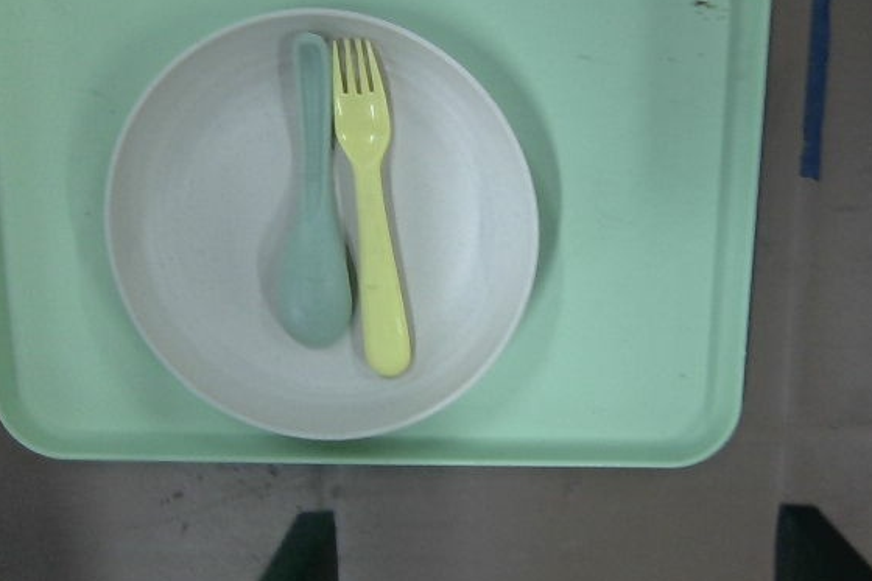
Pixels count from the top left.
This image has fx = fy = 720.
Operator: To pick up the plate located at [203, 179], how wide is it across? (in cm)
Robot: 19.8 cm
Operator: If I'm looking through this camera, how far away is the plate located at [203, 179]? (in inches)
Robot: 13.7 in
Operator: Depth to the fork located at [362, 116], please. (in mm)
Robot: 339 mm
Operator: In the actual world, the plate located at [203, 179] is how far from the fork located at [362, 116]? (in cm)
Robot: 8.4 cm
